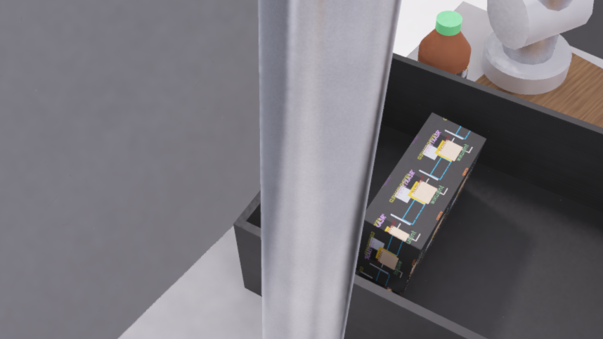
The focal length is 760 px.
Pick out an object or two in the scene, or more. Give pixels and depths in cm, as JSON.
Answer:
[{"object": "box", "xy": [416, 201], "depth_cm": 77.6}]

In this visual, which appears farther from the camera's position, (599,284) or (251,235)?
(599,284)

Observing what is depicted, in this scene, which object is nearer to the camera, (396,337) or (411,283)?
(396,337)

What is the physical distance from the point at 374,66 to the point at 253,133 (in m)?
1.193

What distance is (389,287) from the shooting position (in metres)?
0.815

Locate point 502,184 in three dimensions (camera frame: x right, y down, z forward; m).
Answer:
(0.242, 0.018, 0.913)

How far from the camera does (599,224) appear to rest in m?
0.872

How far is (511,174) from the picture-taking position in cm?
92.0

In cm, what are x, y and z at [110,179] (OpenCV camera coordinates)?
(-28.9, 1.5, 115.0)

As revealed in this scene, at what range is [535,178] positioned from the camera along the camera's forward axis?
0.903 metres

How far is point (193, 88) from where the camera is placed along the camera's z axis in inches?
47.62

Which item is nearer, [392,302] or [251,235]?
[392,302]

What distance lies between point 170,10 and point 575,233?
0.618 metres

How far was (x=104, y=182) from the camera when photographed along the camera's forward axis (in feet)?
3.743

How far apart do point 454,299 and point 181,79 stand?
0.572m

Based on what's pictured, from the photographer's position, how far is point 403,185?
2.584 feet

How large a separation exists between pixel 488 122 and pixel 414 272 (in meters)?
0.200

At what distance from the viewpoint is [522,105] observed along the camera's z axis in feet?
2.741
